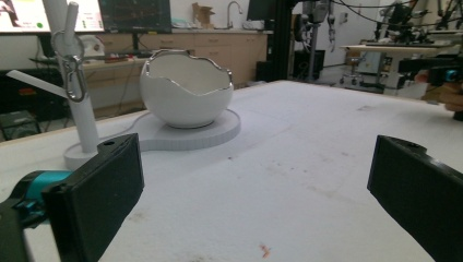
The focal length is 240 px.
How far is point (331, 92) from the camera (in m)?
0.62
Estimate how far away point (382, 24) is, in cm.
221.1
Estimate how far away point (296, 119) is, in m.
0.42
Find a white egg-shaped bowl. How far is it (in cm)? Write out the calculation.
Position in the image: (183, 104)
Opposite edges: (141, 75), (227, 105)
Size in the image = √((227 - 141)² + (105 - 75)²) = 91 px
True size ≈ 12.4 cm
Depth = focal length × true size / size in the image = 240 × 12.4 / 91 = 32.7 cm
